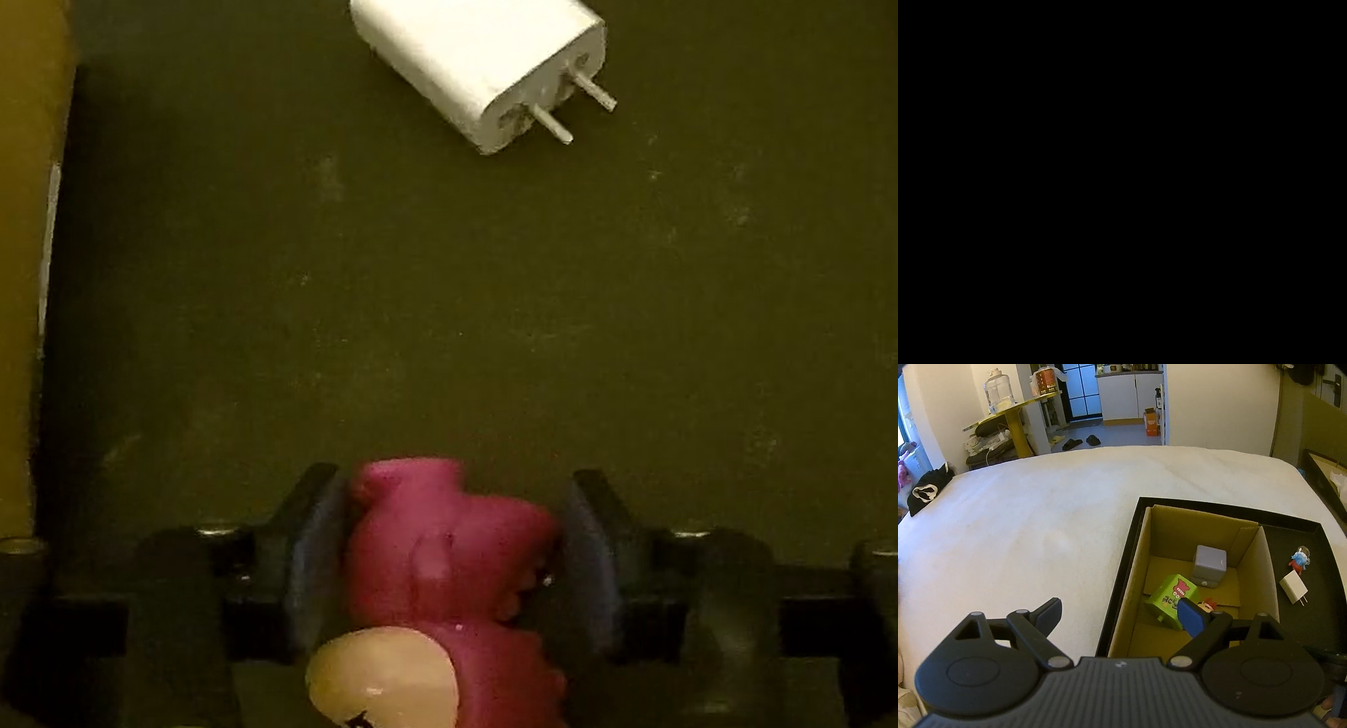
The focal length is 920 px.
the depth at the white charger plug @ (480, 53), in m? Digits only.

0.181

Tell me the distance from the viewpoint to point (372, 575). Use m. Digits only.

0.124

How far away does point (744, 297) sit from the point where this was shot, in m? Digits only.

0.171

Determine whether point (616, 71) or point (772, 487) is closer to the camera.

point (772, 487)

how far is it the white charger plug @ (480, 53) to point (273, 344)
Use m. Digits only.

0.073

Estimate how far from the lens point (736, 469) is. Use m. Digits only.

0.160

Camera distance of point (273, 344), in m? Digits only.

0.183

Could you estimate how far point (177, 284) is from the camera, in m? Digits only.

0.192

